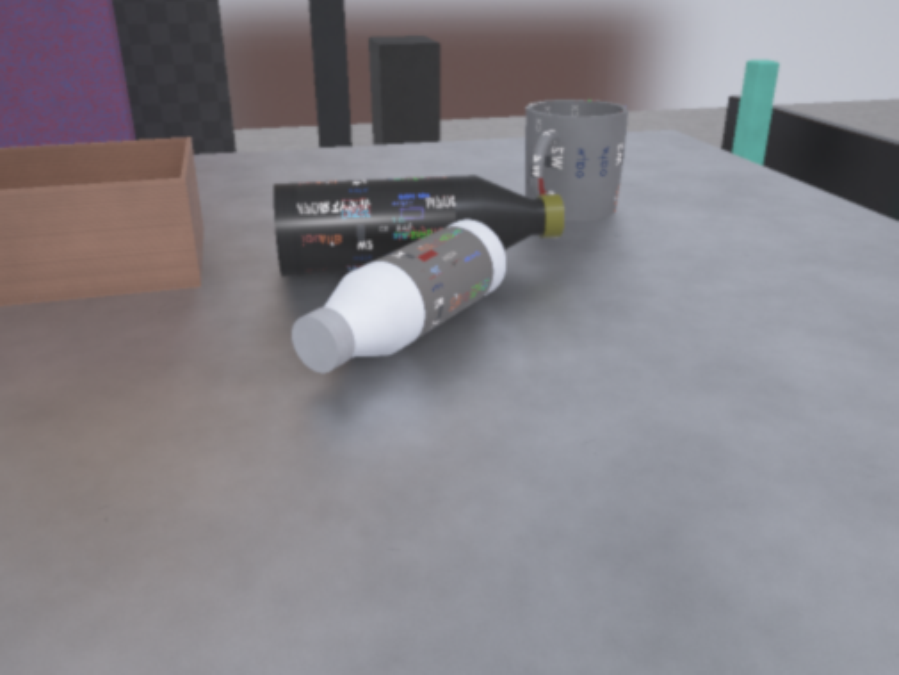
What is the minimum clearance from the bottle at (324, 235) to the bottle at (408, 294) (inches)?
0.4
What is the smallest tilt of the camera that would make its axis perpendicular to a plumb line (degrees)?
26
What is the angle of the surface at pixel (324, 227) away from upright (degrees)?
19
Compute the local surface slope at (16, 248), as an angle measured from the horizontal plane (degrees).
90
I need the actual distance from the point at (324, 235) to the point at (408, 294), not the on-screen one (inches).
4.6
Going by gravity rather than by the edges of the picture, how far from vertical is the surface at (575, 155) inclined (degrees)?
1
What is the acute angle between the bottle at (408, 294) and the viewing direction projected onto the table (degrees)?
33
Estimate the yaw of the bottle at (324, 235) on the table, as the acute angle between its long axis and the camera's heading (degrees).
81
